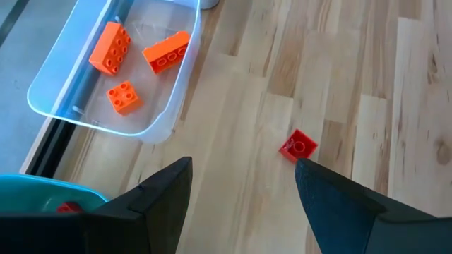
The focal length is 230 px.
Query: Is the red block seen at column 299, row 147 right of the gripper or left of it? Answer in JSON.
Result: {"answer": "right"}
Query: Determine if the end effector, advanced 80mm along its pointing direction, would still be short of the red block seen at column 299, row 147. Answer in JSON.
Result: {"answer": true}
